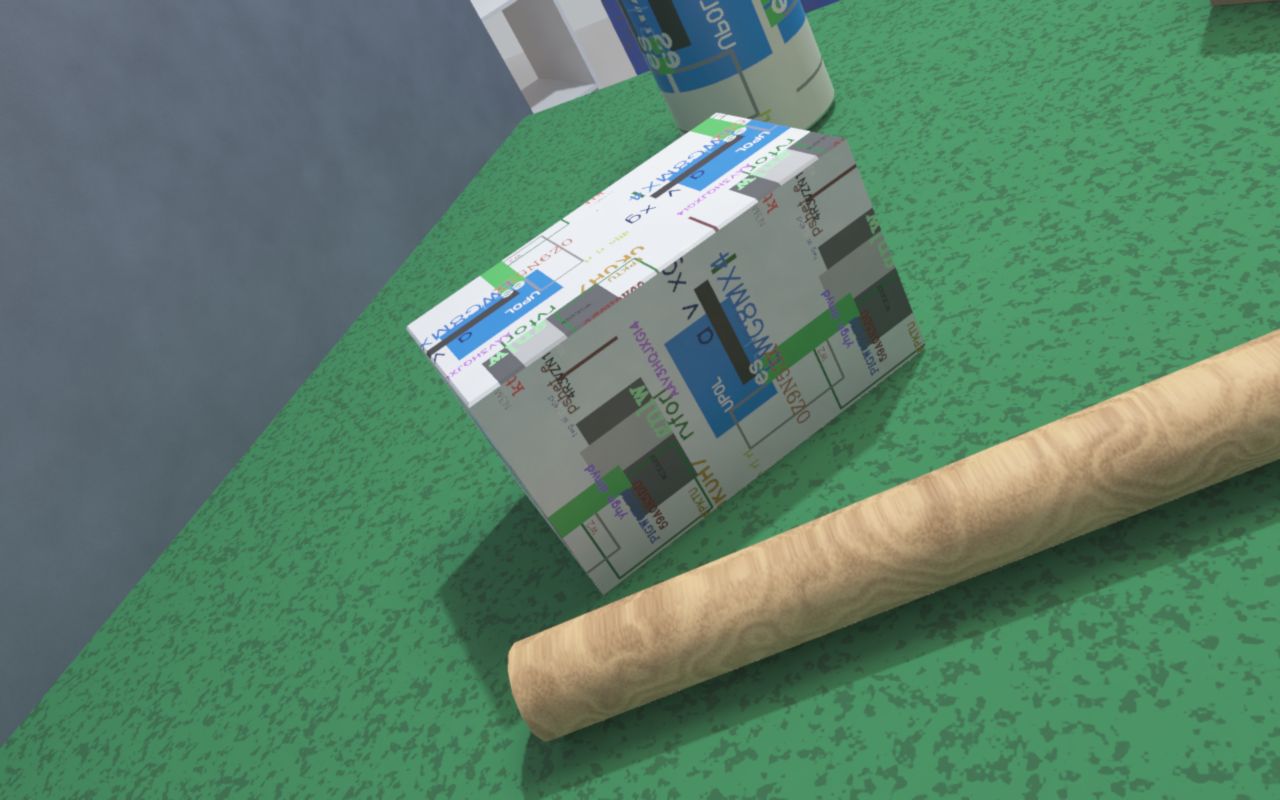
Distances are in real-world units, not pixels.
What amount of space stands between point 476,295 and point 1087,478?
172 mm

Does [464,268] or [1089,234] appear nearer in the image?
[1089,234]

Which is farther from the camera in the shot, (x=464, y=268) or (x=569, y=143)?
(x=569, y=143)

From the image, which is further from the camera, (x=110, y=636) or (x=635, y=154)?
(x=635, y=154)

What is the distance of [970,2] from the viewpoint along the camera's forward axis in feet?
1.62

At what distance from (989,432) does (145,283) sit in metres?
0.36

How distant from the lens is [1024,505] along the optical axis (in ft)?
0.69

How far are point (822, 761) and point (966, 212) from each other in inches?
8.31

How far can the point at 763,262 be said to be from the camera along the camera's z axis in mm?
266

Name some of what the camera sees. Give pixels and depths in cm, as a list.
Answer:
- box (677, 335): 26.2 cm

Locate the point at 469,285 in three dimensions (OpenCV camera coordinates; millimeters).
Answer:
(-52, -35, 304)

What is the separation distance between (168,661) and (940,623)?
278 mm

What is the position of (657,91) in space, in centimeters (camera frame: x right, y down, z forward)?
(1.1, -18.9, 61.5)

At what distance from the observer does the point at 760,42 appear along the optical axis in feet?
1.42

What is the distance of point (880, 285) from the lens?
28.5cm

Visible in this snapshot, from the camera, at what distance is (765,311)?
0.891 feet

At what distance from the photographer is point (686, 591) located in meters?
0.23

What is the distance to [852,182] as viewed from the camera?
26.9 centimetres
